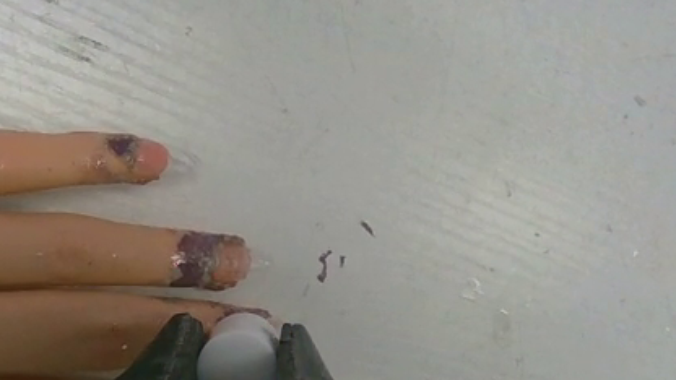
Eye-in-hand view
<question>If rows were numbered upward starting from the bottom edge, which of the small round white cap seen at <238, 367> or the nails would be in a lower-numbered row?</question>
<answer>the small round white cap</answer>
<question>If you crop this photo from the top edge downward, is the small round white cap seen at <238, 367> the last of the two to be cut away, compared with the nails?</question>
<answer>yes</answer>
